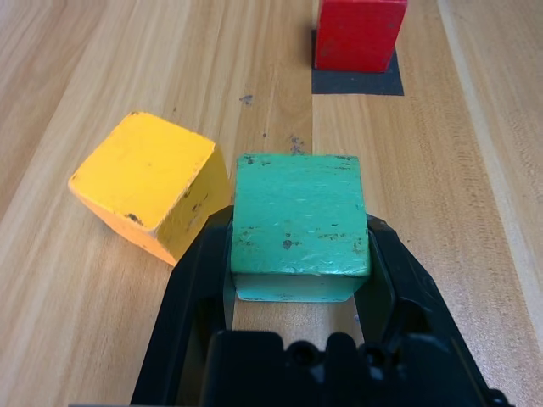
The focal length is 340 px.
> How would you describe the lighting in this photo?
Bright and fairly even.
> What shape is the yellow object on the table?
The yellow object is shaped like a cube.
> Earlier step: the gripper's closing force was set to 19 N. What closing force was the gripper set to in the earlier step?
The gripper's closing force was set to 19 N.
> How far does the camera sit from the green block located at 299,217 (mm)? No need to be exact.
105
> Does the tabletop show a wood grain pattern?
Yes, the tabletop shows a wood grain pattern.
